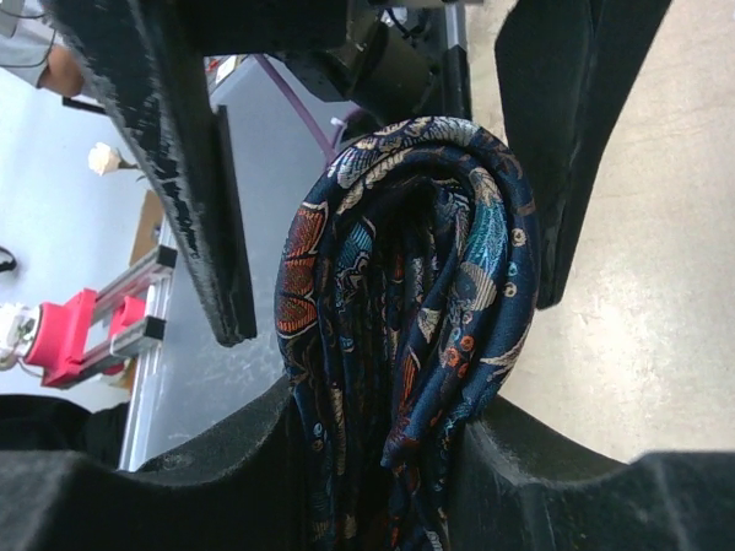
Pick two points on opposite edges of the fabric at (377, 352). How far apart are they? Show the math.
Physical span ≈ 4.4 cm
Opposite edges: (282, 352), (518, 352)
Apparent span = 518 − 282 = 236 px
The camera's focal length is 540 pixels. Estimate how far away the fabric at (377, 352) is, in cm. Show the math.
Depth = focal length × physical span ÷ apparent span = 540 × 4.4 ÷ 236 = 10.1 cm
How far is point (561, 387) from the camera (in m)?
0.298
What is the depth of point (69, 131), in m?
2.281
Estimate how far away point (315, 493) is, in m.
0.104
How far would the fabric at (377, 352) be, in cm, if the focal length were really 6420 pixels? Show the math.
Depth = focal length × physical span ÷ apparent span = 6420 × 4.4 ÷ 236 = 119.7 cm
